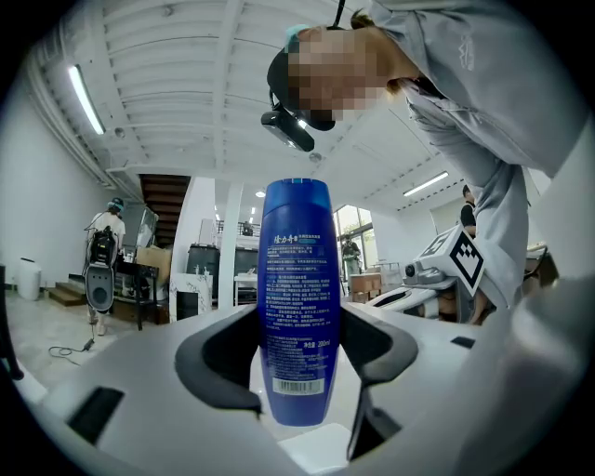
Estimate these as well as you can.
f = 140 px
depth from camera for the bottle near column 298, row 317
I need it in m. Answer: 0.089
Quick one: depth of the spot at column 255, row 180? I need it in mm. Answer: 2518
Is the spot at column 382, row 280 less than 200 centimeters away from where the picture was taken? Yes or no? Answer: no
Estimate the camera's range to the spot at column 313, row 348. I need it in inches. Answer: 3.4
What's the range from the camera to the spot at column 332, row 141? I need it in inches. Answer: 78.5
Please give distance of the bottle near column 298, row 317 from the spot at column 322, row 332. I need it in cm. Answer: 2.1
